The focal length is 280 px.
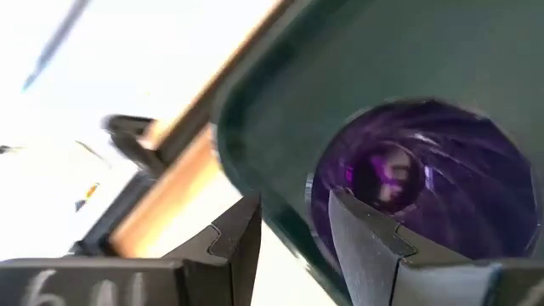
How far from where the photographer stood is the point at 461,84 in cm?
20.7

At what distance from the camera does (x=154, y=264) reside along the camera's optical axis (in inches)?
1.39

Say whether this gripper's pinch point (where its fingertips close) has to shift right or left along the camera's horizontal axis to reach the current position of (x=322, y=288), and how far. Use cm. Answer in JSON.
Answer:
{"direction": "right", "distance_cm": 2.9}

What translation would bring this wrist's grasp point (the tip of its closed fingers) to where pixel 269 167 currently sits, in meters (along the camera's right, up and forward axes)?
(-0.014, 0.009, 0.140)

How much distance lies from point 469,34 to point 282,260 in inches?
9.28

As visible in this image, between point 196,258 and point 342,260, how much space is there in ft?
0.178

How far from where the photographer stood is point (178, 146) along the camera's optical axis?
26.1 cm

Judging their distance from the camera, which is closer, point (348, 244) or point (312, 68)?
point (348, 244)

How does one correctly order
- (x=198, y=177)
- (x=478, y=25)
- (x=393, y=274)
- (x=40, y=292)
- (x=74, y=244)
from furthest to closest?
(x=74, y=244) → (x=198, y=177) → (x=478, y=25) → (x=393, y=274) → (x=40, y=292)

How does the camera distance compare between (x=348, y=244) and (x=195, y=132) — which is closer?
(x=348, y=244)

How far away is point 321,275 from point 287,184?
8.0 cm

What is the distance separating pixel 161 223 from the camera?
0.922 ft

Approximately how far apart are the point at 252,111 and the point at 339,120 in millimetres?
79

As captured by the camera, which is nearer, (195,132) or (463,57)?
(463,57)

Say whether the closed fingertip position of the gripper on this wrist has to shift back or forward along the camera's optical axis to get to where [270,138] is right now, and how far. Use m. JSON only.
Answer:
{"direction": "forward", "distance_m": 0.139}

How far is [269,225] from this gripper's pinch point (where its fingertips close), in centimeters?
12.9

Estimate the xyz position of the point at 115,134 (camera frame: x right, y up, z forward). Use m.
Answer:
(-0.147, 0.019, 0.253)

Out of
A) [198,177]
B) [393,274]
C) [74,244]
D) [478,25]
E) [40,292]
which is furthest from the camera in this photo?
[74,244]

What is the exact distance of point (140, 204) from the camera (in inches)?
11.32

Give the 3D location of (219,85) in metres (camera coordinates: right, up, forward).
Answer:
(-0.048, 0.062, 0.243)

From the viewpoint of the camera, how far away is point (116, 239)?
297mm

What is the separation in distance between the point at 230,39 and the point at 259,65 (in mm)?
41

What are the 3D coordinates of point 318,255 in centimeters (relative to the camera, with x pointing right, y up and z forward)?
(3.7, -8.2, 22.6)

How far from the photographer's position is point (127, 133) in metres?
0.266

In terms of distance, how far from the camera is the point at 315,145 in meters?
0.238

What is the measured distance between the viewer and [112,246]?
299 millimetres

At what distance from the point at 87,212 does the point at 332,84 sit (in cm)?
28.0
